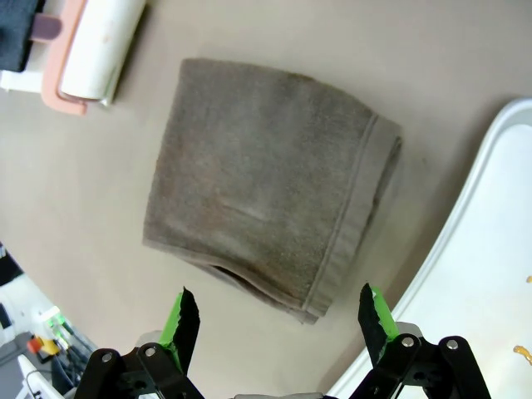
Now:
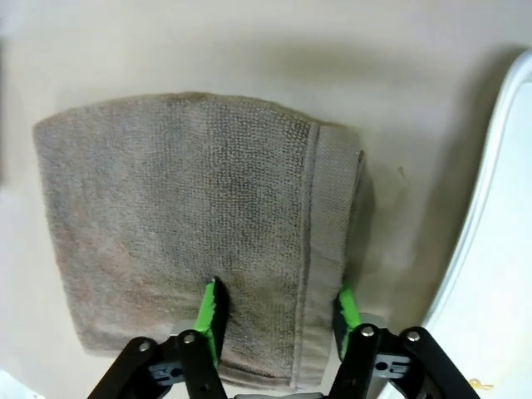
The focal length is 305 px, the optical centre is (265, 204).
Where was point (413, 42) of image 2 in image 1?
[442, 78]
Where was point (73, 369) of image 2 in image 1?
[108, 268]
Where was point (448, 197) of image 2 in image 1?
[446, 184]
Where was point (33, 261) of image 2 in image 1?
[123, 161]
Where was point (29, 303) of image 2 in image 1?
[97, 198]
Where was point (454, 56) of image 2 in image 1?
[467, 93]
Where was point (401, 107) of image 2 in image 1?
[426, 116]
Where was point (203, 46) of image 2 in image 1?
[314, 47]
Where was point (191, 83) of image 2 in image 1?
[301, 67]
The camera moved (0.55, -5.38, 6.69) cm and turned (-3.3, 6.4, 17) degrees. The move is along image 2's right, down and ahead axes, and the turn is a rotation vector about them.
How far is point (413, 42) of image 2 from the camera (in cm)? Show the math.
Same point in image 1: (442, 78)
Lens distortion: too large to triangulate
Depth ≈ 10.7 cm
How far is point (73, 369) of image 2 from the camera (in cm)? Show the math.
Same point in image 1: (108, 268)
Lens distortion: too large to triangulate
Depth ≈ 22.7 cm
